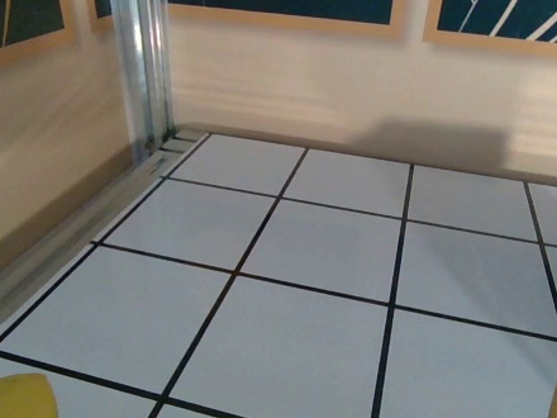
Tell me the distance from the viewpoint to the spot at <352, 271>. Answer in inches. Leave out the unit.
Answer:
12.8
The spot at <66, 133> to the spot at <128, 24>, how far? Answer in inches. Leave out the unit.
Answer:
4.8
From where the camera is, is the spot at <444, 95> the more distant one compared to the spot at <453, 218>? Write 1 for yes and 0 for no.
Answer:
1
Please verify whether the lens is less than 7.8 in from the spot at <66, 133>. Write 1 for yes and 0 for no.
Answer:
0
Give an estimate of the distance between the spot at <444, 95> and the spot at <555, 356>. Answer in inches. Leave out the unit.
Answer:
10.6
How far away from the viewer does the spot at <128, 24> sit? Answer in inches. Leave out the unit.
Answer:
18.8
